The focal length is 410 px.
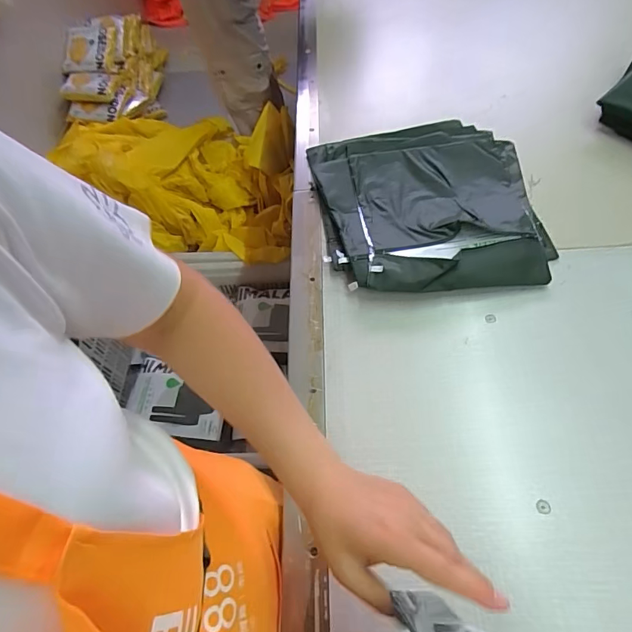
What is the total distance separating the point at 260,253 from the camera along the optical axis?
1232 mm

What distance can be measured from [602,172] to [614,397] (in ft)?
1.372

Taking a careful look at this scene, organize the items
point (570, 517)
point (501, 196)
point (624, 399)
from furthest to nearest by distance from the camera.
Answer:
1. point (501, 196)
2. point (624, 399)
3. point (570, 517)

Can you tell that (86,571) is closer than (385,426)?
Yes

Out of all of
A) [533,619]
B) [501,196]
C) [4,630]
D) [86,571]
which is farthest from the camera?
[501,196]

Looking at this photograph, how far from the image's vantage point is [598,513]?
17.47 inches

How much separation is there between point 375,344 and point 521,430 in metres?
0.207

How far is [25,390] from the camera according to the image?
0.586 ft

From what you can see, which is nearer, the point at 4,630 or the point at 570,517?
the point at 4,630

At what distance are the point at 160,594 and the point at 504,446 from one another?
409 mm

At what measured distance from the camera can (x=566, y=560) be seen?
0.423 m

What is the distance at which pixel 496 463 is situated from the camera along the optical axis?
48.1 centimetres

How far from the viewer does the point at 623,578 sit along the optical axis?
41.3cm

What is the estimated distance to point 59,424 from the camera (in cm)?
19.0

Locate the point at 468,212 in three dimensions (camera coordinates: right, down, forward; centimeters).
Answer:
(24.4, -16.5, 65.8)

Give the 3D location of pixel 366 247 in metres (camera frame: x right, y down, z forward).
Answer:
(0.077, -0.104, 0.631)

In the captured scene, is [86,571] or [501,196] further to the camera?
[501,196]

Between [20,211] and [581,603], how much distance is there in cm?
55.7

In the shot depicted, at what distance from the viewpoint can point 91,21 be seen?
6.373 feet

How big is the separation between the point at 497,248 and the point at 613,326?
0.185m

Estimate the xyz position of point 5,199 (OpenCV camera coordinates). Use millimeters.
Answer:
(-137, -51, 182)

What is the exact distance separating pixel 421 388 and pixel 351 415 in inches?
3.92

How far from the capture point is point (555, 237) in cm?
67.6
